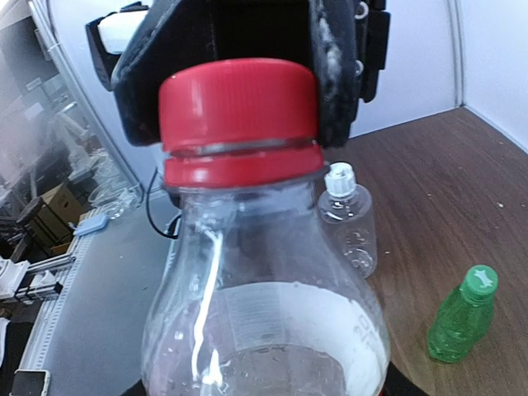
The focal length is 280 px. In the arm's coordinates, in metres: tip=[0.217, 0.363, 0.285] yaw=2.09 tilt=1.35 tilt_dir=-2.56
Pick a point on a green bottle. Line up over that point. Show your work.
Green bottle: pixel (464, 315)
Spot straight below the gripper: (272, 346)
Error right in the picture ≈ 0.133 m
Error up in the picture ≈ 0.046 m
Picture right, in the arm's axes = (cos(yaw), sin(yaw)) = (cos(2.09), sin(2.09)) = (-0.496, 0.868)
Picture up, in the arm's axes = (-sin(yaw), cos(yaw)) = (-0.868, -0.496)
Move = error right · picture right + error up · picture up = 0.133 · (-0.496, 0.868) + 0.046 · (-0.868, -0.496) = (-0.106, 0.093) m
New position = tip + move = (0.217, 0.363) + (-0.106, 0.093) = (0.111, 0.456) m
Length of the move = √((-0.106)² + 0.093²) = 0.141 m
Already lined up (within 0.02 m)? 0.141 ≥ 0.02, so no
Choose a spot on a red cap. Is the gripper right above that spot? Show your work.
Red cap: pixel (241, 101)
Spot straight below the gripper: (272, 346)
Error right in the picture ≈ 0.019 m (as if seen from straight overhead; perspective puts the point's pixel left of the landing spot)
Error up in the picture ≈ 0.007 m
Picture right, in the arm's axes = (cos(yaw), sin(yaw)) = (cos(2.09), sin(2.09)) = (-0.496, 0.868)
Picture up, in the arm's axes = (-sin(yaw), cos(yaw)) = (-0.868, -0.496)
Move = error right · picture right + error up · picture up = 0.019 · (-0.496, 0.868) + 0.007 · (-0.868, -0.496) = (-0.015, 0.013) m
New position = tip + move = (0.217, 0.363) + (-0.015, 0.013) = (0.202, 0.376) m
Length of the move = √((-0.015)² + 0.013²) = 0.01985 m
Lined up (within 0.02 m)? 0.01985 < 0.02, so yes
